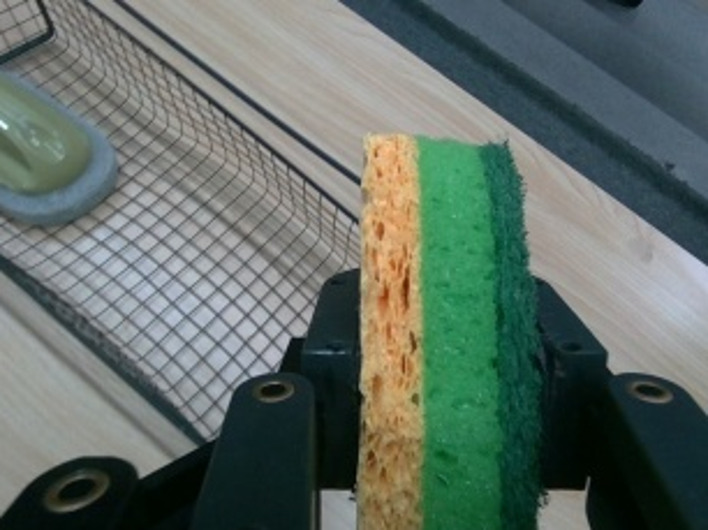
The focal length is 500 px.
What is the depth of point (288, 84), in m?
0.417
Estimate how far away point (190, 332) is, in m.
0.318
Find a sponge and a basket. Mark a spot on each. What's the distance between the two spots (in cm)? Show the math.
Sponge: at (450, 376), depth ≈ 7.1 cm
Basket: at (181, 276), depth ≈ 33.1 cm
Offset across the image ≈ 14.7 cm
Depth offset = 33.1 - 7.1 = 26.0 cm
Distance = sqrt(offset across the image^2 + depth offset^2) = sqrt(14.7^2 + 26.0^2) = 29.9 cm
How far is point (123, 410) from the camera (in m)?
0.292
